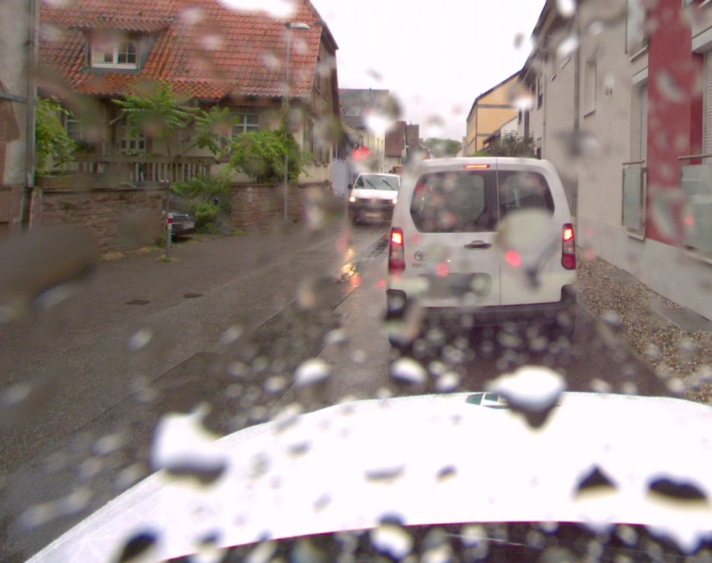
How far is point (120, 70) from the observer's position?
20468 millimetres

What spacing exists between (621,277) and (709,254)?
266 centimetres

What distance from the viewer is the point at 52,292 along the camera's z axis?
876 cm

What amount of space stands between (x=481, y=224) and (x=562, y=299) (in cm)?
98

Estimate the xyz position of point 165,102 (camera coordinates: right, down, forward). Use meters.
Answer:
(-4.02, -3.95, 13.48)

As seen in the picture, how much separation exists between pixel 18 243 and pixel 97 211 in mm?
1700

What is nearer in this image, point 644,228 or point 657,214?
point 657,214

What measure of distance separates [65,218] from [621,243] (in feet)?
31.2

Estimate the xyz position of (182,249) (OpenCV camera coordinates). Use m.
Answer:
(-3.39, -0.75, 13.21)

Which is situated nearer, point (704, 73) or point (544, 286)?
point (544, 286)

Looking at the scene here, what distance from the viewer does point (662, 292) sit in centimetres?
710

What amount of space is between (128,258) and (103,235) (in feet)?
2.15

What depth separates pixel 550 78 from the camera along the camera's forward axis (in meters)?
17.2

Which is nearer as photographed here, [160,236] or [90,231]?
[90,231]

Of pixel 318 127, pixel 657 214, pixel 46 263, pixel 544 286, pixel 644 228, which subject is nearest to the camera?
pixel 544 286

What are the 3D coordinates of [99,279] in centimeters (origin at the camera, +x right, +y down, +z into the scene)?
(-353, -14, 963)

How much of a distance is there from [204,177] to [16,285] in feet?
32.8

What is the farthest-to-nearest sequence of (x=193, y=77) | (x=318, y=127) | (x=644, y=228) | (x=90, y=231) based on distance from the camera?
(x=318, y=127), (x=193, y=77), (x=90, y=231), (x=644, y=228)

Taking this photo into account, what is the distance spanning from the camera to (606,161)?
392 inches

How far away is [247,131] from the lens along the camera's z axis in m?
20.3

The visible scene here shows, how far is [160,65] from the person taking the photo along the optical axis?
2056cm

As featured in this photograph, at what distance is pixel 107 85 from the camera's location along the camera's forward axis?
63.0ft

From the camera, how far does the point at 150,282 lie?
374 inches
